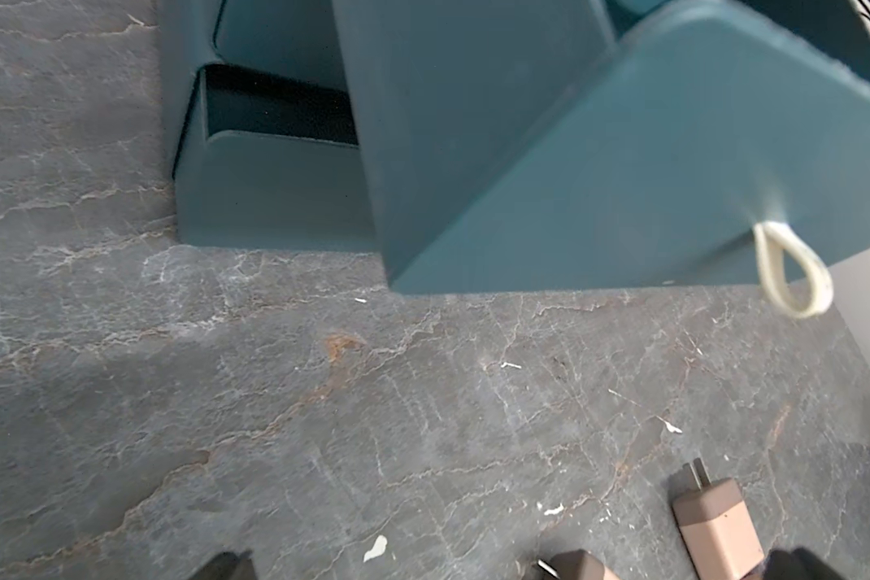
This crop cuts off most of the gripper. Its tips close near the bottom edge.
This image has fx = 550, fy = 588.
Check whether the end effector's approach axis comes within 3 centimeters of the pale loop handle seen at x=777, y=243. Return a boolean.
false
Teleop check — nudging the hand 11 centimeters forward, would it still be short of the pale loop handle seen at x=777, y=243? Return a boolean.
false
